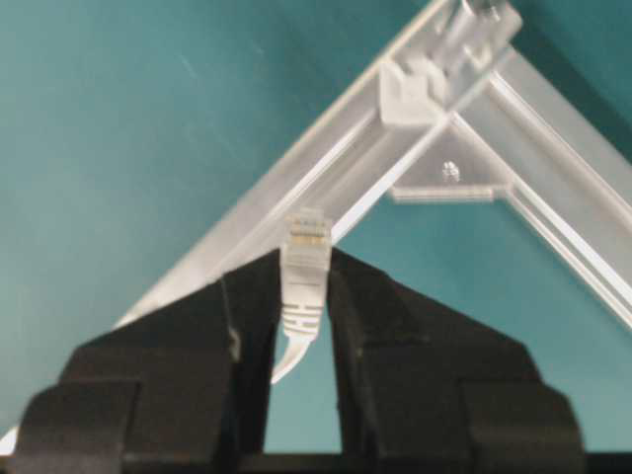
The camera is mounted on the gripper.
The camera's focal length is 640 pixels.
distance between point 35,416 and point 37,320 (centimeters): 18.6
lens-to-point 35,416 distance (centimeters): 7.2
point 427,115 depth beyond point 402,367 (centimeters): 12.9
